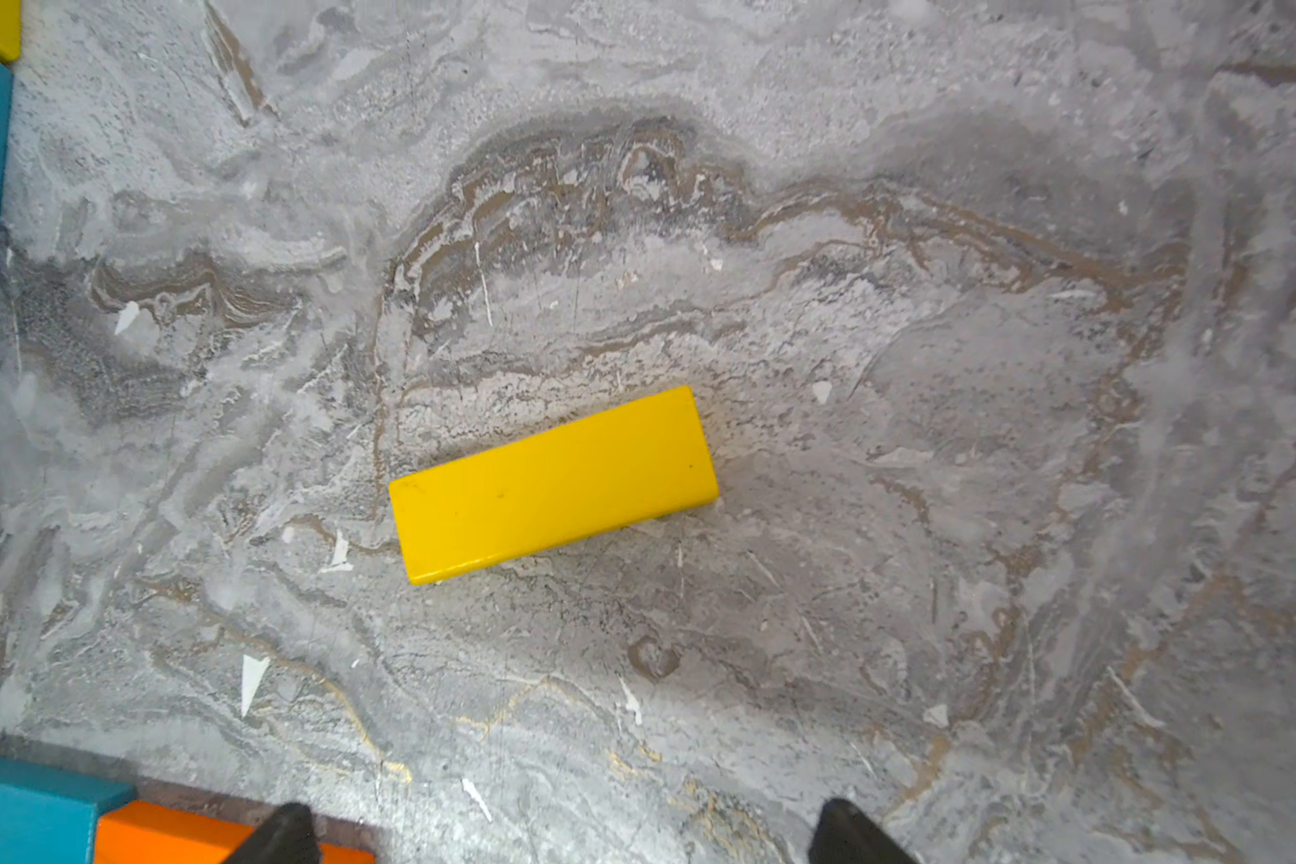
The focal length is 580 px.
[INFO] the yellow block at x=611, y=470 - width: 3.0 cm.
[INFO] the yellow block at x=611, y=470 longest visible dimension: 9.1 cm.
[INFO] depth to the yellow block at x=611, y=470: 15.9 cm.
